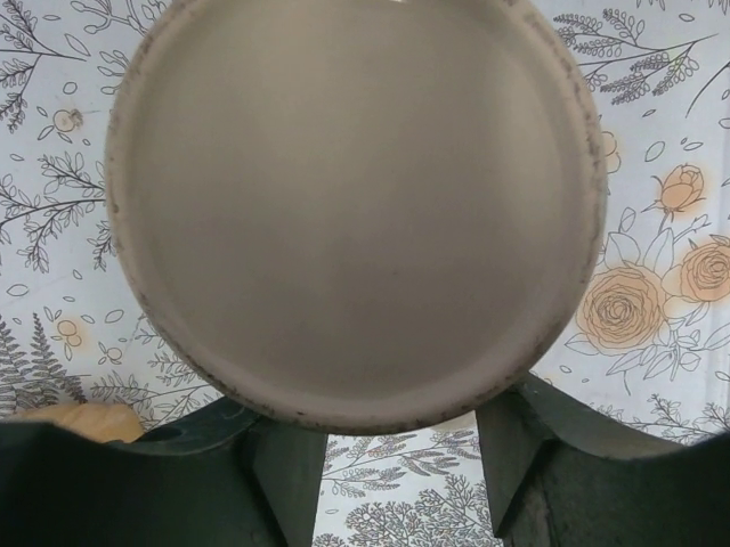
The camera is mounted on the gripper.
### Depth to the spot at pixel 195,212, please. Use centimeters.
I'd estimate 7.7 cm.

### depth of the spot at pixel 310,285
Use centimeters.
Approximately 7.7 cm.

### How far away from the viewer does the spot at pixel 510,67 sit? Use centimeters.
6.7 cm, roughly.

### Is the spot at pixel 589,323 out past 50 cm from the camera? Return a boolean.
False

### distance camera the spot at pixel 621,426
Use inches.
About 2.9 in from the camera.

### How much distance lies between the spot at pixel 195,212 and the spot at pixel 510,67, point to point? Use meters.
About 0.051 m.

